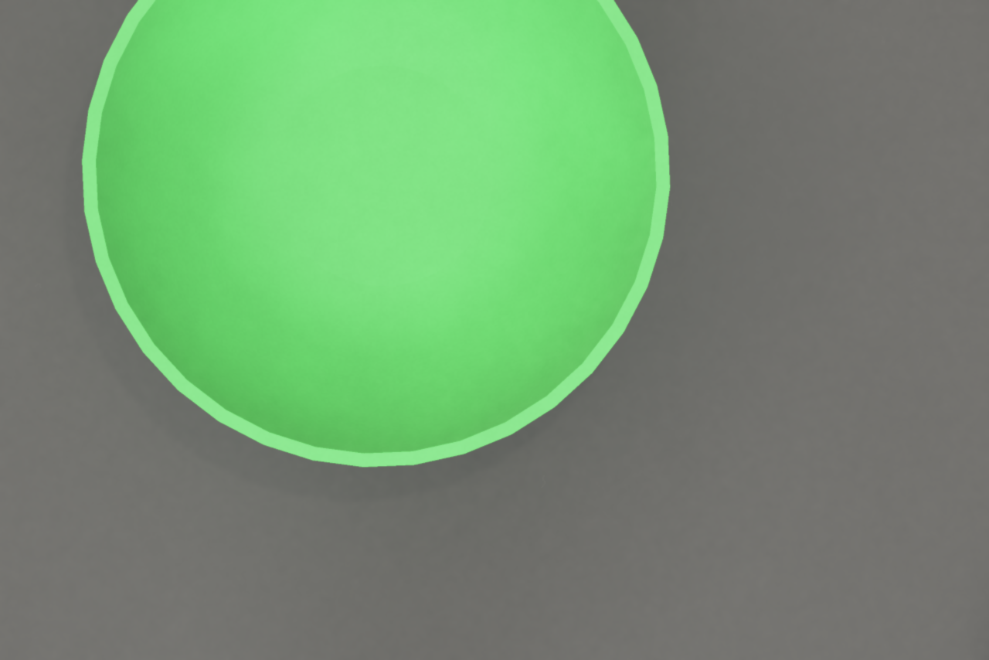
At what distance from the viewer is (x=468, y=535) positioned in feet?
2.309

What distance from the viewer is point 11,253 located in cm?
70.1

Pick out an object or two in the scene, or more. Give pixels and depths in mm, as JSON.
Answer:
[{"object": "bowl", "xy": [375, 211], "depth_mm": 696}]

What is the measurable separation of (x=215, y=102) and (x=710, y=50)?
4.67 inches

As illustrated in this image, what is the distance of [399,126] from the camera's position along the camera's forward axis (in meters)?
0.696

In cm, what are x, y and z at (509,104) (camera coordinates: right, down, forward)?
(0.4, -5.3, 69.4)

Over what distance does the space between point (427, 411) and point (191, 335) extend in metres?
0.057

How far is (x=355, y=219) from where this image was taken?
0.697 metres

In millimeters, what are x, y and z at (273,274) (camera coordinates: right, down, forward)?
(-53, -13, 696)

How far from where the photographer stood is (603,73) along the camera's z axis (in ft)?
2.197

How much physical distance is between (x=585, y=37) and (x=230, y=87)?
86 mm

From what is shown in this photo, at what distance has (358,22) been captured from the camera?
69.2 centimetres

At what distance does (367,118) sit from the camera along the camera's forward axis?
2.282 ft

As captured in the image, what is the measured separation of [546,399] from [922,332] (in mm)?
103

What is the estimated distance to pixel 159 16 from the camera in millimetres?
659
